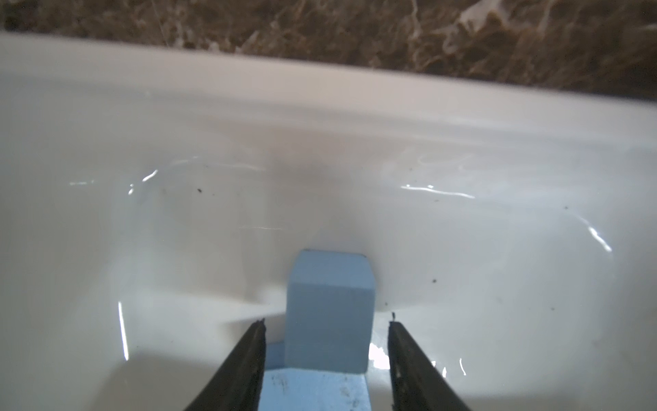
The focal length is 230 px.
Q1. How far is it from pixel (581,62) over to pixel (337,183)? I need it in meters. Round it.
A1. about 0.11 m

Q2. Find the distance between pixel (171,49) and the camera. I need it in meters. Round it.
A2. about 0.10 m

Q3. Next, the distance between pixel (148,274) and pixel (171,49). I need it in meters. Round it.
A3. about 0.09 m

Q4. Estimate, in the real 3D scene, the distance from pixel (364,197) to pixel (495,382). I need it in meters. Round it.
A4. about 0.10 m

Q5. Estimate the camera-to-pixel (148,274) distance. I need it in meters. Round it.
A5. about 0.11 m

